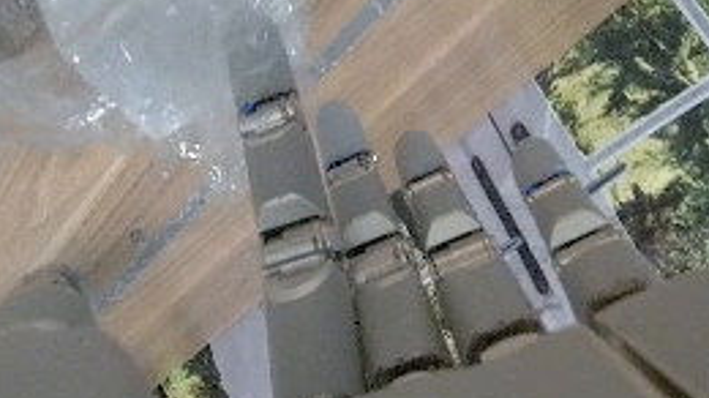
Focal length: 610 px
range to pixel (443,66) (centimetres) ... 39.7
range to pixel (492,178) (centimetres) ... 54.3
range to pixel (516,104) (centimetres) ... 53.2
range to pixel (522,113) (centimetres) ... 52.9
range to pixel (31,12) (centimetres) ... 18.8
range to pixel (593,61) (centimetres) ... 49.7
